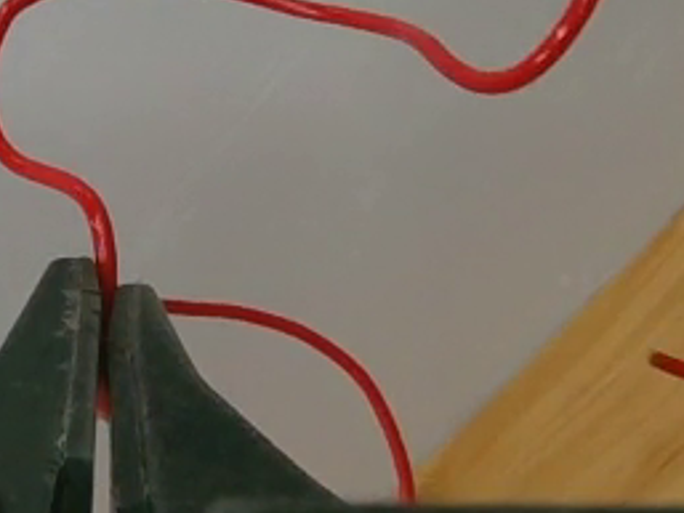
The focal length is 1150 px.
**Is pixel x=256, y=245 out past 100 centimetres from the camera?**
no

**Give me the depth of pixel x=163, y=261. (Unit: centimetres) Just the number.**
51.8

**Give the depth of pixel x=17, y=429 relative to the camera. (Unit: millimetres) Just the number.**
91

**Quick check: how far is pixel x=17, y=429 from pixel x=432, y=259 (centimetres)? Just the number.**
49.0

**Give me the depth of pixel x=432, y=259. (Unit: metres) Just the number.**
0.577

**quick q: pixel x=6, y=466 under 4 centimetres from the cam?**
no

